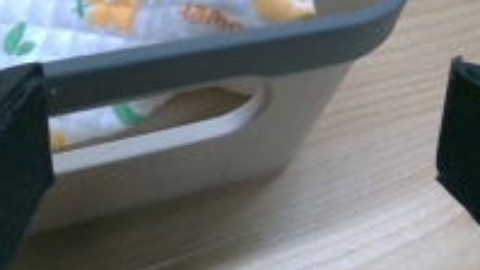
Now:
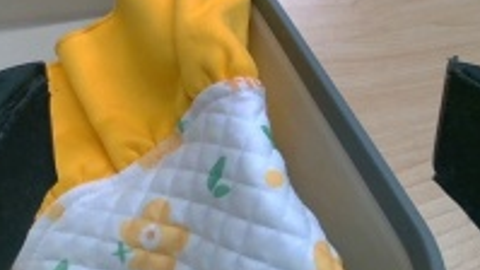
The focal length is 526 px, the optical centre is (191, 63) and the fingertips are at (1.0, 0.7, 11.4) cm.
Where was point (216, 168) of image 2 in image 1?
out of view
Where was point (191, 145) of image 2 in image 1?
out of view
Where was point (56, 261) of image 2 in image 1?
[13, 24]
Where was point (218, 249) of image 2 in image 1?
out of view
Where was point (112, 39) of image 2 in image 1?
out of view
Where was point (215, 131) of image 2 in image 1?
out of view
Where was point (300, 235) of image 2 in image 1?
out of view
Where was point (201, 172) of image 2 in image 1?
out of view
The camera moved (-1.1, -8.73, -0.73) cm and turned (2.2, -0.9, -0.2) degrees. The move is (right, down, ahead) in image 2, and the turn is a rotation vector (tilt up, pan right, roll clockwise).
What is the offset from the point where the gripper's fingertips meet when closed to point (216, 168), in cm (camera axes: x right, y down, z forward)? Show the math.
Same point in image 1: out of view, so can't triangulate
Estimated depth ≈ 19.4 cm
Right of the camera = (x − centre x) × depth / focal length = (216 − 191) × 19.4 / 526 = 0.9 cm
Down from the camera = (y − centre y) × depth / focal length = (168 − 63) × 19.4 / 526 = 3.9 cm
From the fingertips = (right, down, depth) − fingertips = (0.9, 3.9, 19.4) − (1.0, 0.7, 11.4) = (-0.1, 3.2, 8.0) cm
Between the fingers? no
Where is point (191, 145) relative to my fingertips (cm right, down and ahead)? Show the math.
Same point in image 1: out of view, so can't triangulate
Estimated depth ≈ 20.9 cm
Right of the camera = (x − centre x) × depth / focal length = (191 − 191) × 20.9 / 526 = 0.0 cm
Down from the camera = (y − centre y) × depth / focal length = (145 − 63) × 20.9 / 526 = 3.3 cm
From the fingertips = (right, down, depth) − fingertips = (0.0, 3.3, 20.9) − (1.0, 0.7, 11.4) = (-1.0, 2.6, 9.5) cm
Between the fingers? no
